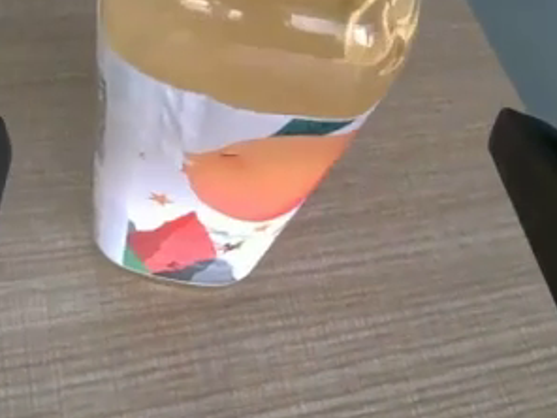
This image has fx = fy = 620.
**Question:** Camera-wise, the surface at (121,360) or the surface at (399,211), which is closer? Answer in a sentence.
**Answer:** Of the two, the surface at (121,360) and the surface at (399,211), the one nearest the camera is the surface at (121,360).

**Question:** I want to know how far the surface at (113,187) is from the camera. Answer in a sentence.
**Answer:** The z-distance from the camera to the surface at (113,187) is 16.2 cm.

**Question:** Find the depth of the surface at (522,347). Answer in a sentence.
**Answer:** Measured from the camera, the surface at (522,347) is 25.2 cm away.

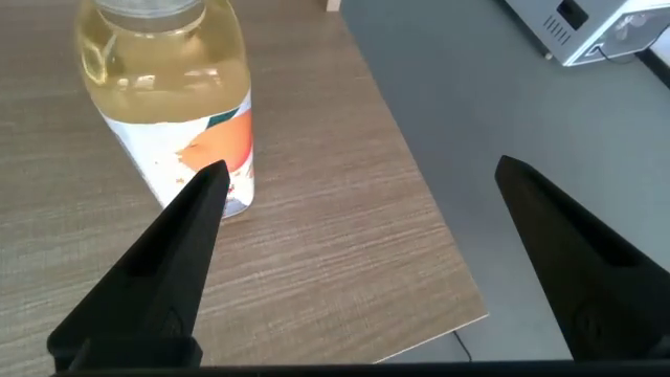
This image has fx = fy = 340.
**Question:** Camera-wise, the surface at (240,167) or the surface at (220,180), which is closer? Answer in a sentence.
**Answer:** Of the two, the surface at (240,167) and the surface at (220,180), the one nearest the camera is the surface at (220,180).

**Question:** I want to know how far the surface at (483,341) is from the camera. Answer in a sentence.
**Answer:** The z-distance from the camera to the surface at (483,341) is 101.9 cm.

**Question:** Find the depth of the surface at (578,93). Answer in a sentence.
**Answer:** Measured from the camera, the surface at (578,93) is 173.9 cm away.

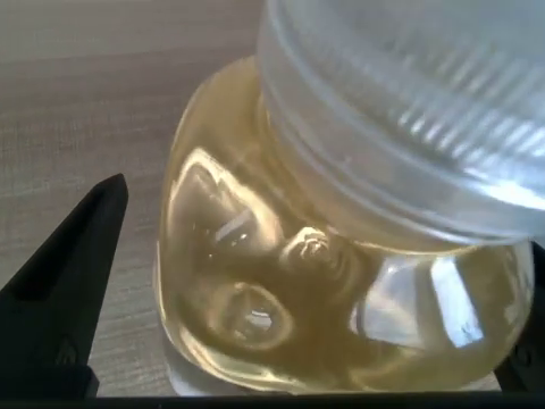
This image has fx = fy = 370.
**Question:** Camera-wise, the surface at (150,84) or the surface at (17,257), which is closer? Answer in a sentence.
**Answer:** Of the two, the surface at (150,84) and the surface at (17,257), the one nearest the camera is the surface at (17,257).

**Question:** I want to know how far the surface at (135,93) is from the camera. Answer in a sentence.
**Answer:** The z-distance from the camera to the surface at (135,93) is 24.6 cm.

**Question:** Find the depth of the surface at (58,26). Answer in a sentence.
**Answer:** Measured from the camera, the surface at (58,26) is 26.6 cm away.

